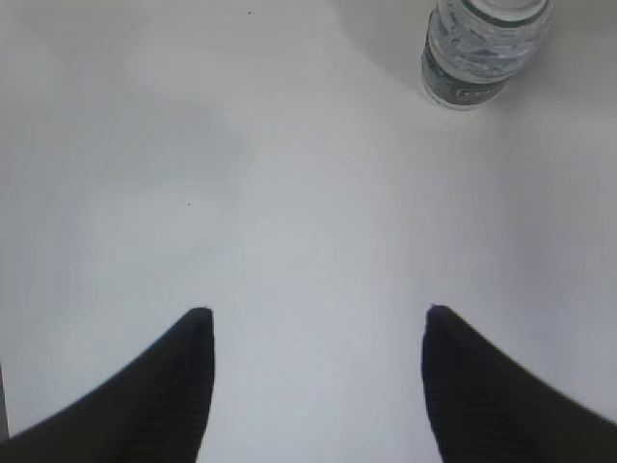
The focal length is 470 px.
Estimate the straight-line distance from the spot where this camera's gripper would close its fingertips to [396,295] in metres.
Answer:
0.252

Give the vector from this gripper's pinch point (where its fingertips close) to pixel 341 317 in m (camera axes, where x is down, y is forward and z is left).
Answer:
(0.048, 0.249, -0.023)

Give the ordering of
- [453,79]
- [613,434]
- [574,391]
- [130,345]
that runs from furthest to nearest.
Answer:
[130,345], [574,391], [453,79], [613,434]

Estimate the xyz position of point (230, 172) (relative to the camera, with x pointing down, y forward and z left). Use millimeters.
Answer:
(-36, 386, 64)

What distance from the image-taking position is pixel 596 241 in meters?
0.336

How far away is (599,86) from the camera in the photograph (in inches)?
13.26

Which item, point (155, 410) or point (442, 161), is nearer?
point (155, 410)

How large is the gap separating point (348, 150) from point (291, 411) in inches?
8.28

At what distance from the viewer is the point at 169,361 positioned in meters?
0.090

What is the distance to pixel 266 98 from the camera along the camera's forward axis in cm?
38.0

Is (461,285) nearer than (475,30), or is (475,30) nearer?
(475,30)

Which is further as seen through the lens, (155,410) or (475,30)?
(475,30)

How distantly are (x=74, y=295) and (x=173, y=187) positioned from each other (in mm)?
129

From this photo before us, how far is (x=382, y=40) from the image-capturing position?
0.364m

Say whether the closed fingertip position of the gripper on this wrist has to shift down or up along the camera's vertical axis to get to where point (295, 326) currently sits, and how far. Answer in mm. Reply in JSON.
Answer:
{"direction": "down", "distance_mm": 56}

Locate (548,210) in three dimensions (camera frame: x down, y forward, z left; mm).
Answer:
(-4, 342, -171)

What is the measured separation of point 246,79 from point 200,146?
66 mm

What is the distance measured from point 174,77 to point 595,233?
13.47 inches

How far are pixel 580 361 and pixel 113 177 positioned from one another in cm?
38.9

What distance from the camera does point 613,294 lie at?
33.5cm

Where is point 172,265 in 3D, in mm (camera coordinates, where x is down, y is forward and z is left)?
(41, 396, 114)

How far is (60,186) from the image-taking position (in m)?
0.414

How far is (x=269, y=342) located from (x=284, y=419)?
0.061 m

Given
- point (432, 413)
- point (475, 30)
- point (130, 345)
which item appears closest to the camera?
point (432, 413)

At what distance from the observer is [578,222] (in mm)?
339

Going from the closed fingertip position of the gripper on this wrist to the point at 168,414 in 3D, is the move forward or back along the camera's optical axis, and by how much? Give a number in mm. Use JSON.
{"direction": "back", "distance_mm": 34}

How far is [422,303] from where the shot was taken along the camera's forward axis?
35.8cm
